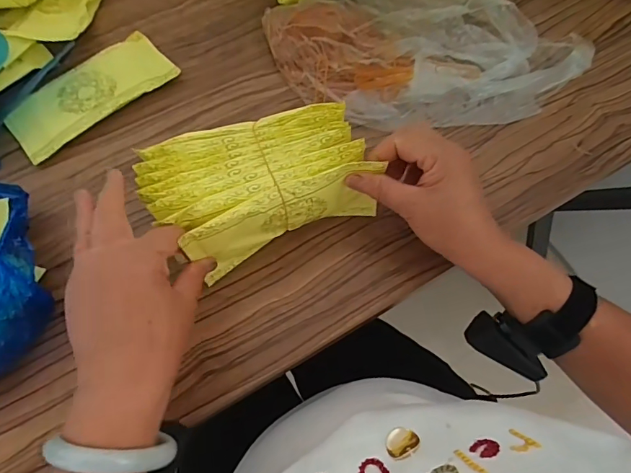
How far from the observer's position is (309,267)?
0.403 metres

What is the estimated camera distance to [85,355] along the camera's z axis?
11.06 inches

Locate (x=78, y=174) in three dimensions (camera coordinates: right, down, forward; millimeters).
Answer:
(-240, -64, 455)

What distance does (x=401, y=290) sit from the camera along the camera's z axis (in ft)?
1.277

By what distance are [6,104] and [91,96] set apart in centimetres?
9.0

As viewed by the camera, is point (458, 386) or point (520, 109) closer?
point (520, 109)

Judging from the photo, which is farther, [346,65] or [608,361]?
[346,65]

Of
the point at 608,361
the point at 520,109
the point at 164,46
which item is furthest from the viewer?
the point at 164,46

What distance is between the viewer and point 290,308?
38.8 cm

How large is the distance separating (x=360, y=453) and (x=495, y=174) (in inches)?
11.80

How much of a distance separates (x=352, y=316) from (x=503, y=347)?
131mm

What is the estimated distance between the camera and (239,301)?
1.289 feet

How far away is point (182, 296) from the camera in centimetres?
31.4

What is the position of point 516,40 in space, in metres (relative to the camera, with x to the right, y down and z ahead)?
(0.226, -0.220, 0.471)

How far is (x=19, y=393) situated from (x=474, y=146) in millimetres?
467

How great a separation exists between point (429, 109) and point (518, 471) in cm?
35.3

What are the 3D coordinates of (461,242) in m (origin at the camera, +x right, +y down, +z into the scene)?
(0.112, 0.005, 0.330)

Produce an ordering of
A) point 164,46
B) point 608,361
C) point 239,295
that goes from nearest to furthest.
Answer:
point 608,361 → point 239,295 → point 164,46

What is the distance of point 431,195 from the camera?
0.330m

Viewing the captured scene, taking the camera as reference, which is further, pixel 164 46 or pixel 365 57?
pixel 164 46

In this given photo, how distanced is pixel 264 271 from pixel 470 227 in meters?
0.185

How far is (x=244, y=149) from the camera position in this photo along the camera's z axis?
355 millimetres

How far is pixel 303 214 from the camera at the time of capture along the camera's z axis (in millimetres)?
366
